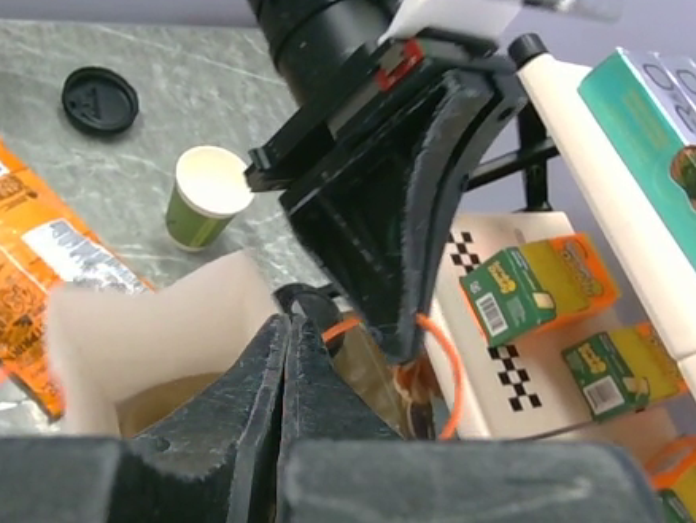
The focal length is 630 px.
What is the distance between the camera and point (345, 197)?
Point (345, 197) sits about 10.2 inches away.
What is the distance between the camera and point (444, 237)?
Point (444, 237) sits about 10.3 inches away.
What is the distance between the camera and point (301, 218)?
Point (301, 218) sits about 10.5 inches away.
What is the distance between the camera and the loose black lid at (99, 102)?
The loose black lid at (99, 102) sits about 30.1 inches away.
What is the distance between the camera and point (342, 455)?
Point (342, 455) sits about 1.3 inches away.
What is the distance between the camera and point (634, 85)?
Point (634, 85) sits about 16.8 inches away.
What's the distance to point (315, 34) from the camera position?
9.6 inches, roughly.
